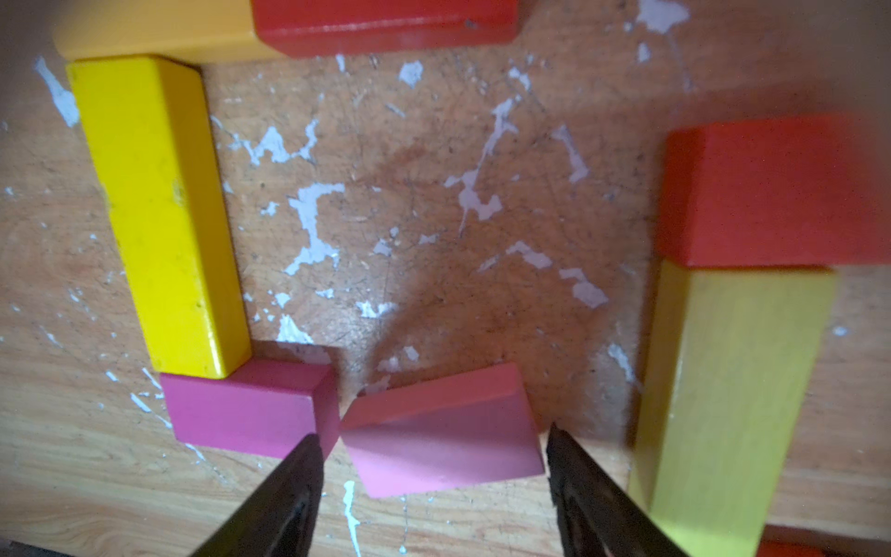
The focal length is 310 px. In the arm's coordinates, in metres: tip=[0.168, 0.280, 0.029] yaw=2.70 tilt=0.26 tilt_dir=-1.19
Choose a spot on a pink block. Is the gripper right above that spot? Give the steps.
Pink block: at (443, 434)
Where the gripper would land: (439, 446)
Offset right in the picture: about 0.001 m
Offset up in the picture: about 0.005 m
Picture right, in the arm's axes = (cos(yaw), sin(yaw)) = (cos(2.70), sin(2.70)) = (-0.904, 0.427)
Picture up, in the arm's axes = (-sin(yaw), cos(yaw)) = (-0.427, -0.904)
Move = offset right * picture right + offset up * picture up = 0.001 * (-0.904, 0.427) + 0.005 * (-0.427, -0.904) = (-0.003, -0.004) m
Target = tip + move = (0.168, 0.280) + (-0.003, -0.004) = (0.165, 0.276) m
Length of the move = sqrt((-0.003)^2 + (-0.004)^2) = 0.005 m
Lined up (within 0.02 m)? 0.005 < 0.02, so yes
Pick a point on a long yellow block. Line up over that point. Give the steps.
Long yellow block: at (140, 97)
Where the gripper would land: (439, 446)
Offset right in the picture: about -0.084 m
Offset up in the picture: about 0.093 m
Picture right, in the arm's axes = (cos(yaw), sin(yaw)) = (cos(2.70), sin(2.70)) = (-0.904, 0.427)
Picture up, in the arm's axes = (-sin(yaw), cos(yaw)) = (-0.427, -0.904)
Move = offset right * picture right + offset up * picture up = -0.084 * (-0.904, 0.427) + 0.093 * (-0.427, -0.904) = (0.036, -0.120) m
Target = tip + move = (0.168, 0.280) + (0.036, -0.120) = (0.204, 0.160) m
Length of the move = sqrt(0.036^2 + (-0.120)^2) = 0.125 m
Lined up before moving (within 0.02 m)? 0.125 >= 0.02, so no
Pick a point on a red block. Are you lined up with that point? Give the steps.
Red block: at (775, 196)
Where the gripper would land: (439, 446)
Offset right in the picture: about 0.069 m
Offset up in the picture: about 0.071 m
Picture right, in the arm's axes = (cos(yaw), sin(yaw)) = (cos(2.70), sin(2.70)) = (-0.904, 0.427)
Picture up, in the arm's axes = (-sin(yaw), cos(yaw)) = (-0.427, -0.904)
Move = offset right * picture right + offset up * picture up = 0.069 * (-0.904, 0.427) + 0.071 * (-0.427, -0.904) = (-0.093, -0.035) m
Target = tip + move = (0.168, 0.280) + (-0.093, -0.035) = (0.075, 0.245) m
Length of the move = sqrt((-0.093)^2 + (-0.035)^2) = 0.099 m
Lined up (within 0.02 m)? 0.099 >= 0.02, so no
